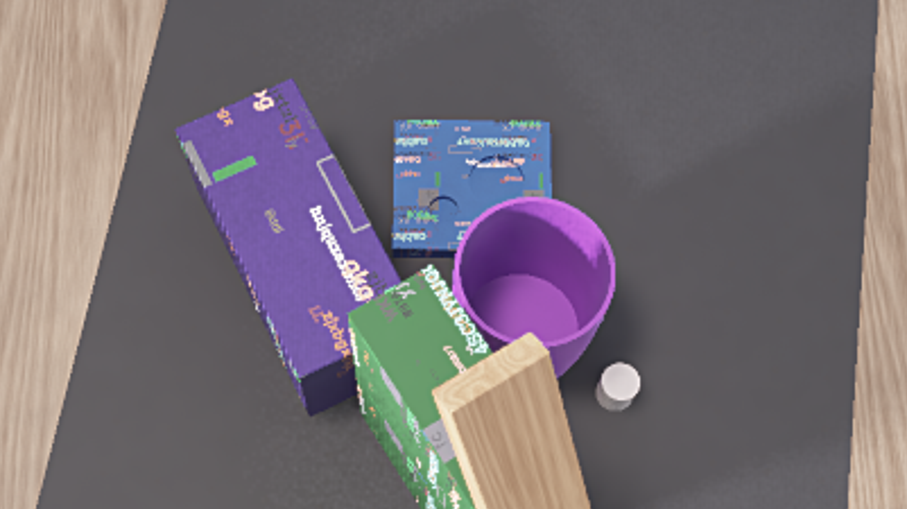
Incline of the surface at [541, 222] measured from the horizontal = 89 degrees
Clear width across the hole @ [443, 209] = 0.016 m
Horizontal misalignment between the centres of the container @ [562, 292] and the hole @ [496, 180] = 0.084 m
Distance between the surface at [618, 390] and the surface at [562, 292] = 0.065 m
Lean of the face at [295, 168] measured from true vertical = 90 degrees
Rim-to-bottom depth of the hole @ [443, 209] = 0.004 m
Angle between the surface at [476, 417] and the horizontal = 61 degrees
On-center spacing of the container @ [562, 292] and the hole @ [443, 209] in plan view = 0.077 m
